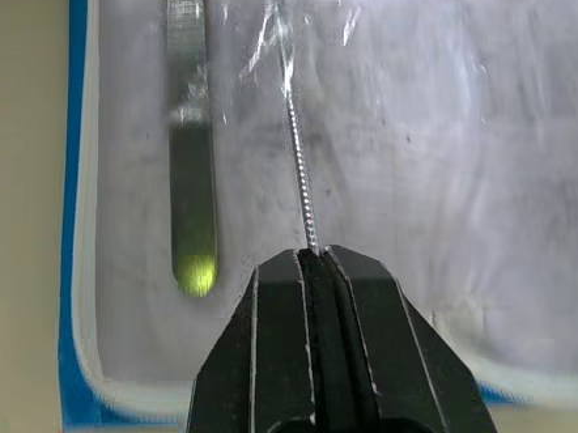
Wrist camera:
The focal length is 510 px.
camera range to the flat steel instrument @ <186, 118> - 4.9 inches.
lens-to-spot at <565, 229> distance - 5.3 inches.
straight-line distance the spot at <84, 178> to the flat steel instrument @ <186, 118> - 1.2 inches.
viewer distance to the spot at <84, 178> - 5.0 inches.
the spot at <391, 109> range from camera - 5.2 inches.
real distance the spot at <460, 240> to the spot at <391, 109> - 1.5 inches.
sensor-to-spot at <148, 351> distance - 4.9 inches.
